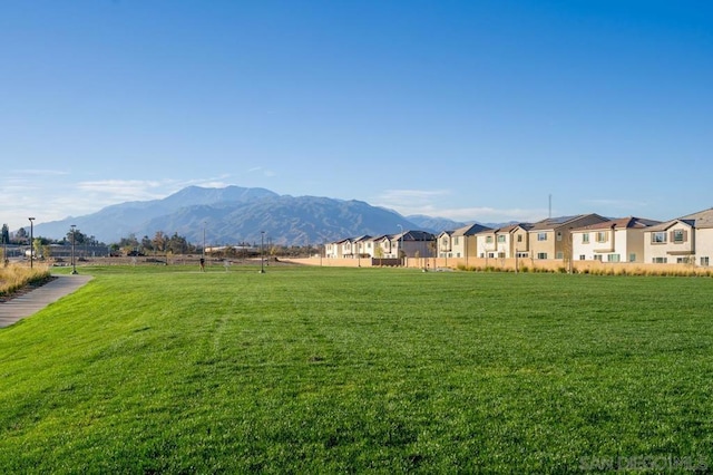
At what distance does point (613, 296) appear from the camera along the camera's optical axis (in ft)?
80.5

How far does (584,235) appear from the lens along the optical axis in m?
75.7

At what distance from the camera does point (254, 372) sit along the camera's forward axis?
9727mm

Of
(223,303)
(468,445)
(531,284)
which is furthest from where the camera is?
(531,284)

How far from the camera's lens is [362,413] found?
7508 millimetres

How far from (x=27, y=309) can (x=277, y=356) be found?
20.6 metres

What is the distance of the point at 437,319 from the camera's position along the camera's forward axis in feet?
53.2

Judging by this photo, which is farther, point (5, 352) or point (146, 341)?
point (5, 352)

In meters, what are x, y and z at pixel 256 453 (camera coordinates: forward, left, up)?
(6.43, 1.04, -2.25)

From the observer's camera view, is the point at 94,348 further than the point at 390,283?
No

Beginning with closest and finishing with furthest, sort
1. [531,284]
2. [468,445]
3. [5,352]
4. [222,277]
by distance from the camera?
[468,445] → [5,352] → [531,284] → [222,277]

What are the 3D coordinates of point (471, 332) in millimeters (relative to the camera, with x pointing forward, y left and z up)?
(13695, -2569, -2122)

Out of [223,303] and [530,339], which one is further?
[223,303]

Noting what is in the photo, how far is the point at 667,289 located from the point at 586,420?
82.8ft

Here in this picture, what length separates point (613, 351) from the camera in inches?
446

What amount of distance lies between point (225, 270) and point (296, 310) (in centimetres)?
4815

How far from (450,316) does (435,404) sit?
9.30 meters

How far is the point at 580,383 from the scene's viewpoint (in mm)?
8820

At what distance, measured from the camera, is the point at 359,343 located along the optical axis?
12.2m

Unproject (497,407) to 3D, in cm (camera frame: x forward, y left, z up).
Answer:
(764, -175, -211)

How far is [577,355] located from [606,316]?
6.74 meters

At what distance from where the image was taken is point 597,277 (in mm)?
45594

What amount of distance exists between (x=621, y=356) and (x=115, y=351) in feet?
31.9
